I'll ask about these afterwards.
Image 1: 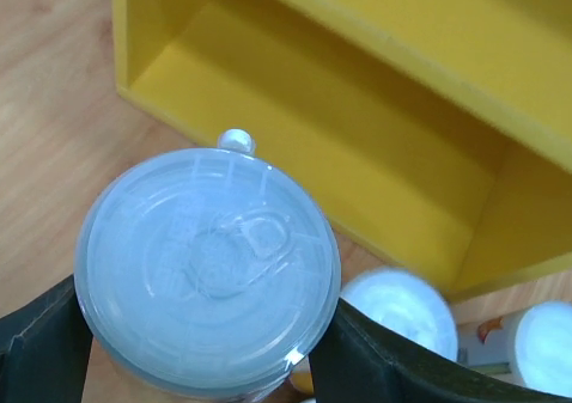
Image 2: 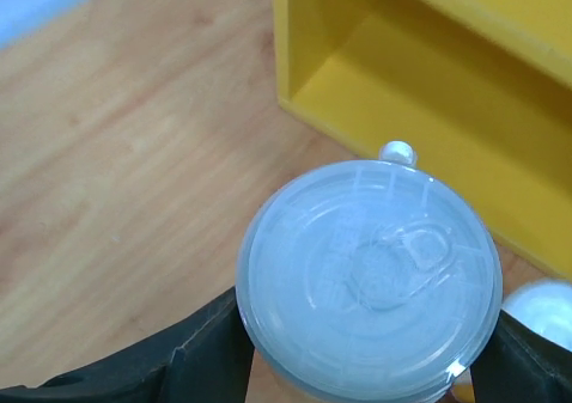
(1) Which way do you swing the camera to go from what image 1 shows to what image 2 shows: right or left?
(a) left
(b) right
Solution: (a) left
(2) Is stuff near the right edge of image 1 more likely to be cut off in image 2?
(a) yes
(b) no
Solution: (a) yes
